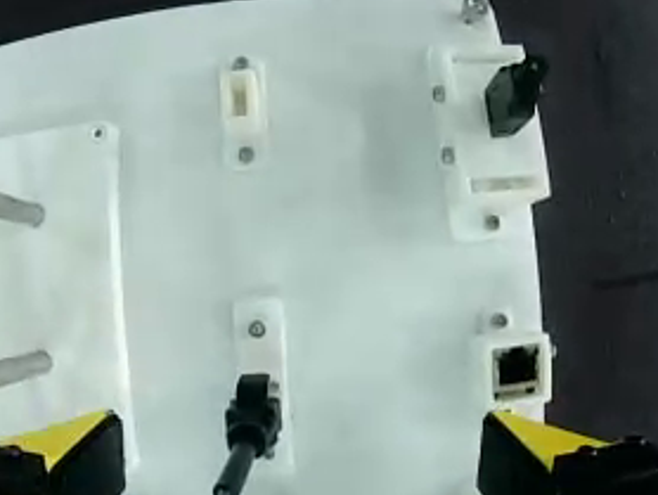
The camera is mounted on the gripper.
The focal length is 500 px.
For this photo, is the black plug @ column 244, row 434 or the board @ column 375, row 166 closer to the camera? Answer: The black plug.
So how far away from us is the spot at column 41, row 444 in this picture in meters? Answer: 0.074 m.
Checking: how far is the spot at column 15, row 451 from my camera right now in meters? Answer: 0.066 m.
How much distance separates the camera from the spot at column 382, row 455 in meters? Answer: 0.155 m.
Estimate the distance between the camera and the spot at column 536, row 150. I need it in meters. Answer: 0.141 m.
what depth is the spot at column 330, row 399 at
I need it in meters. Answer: 0.156 m.
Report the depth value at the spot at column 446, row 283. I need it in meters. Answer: 0.159 m.
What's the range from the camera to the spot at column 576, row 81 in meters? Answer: 0.175 m.
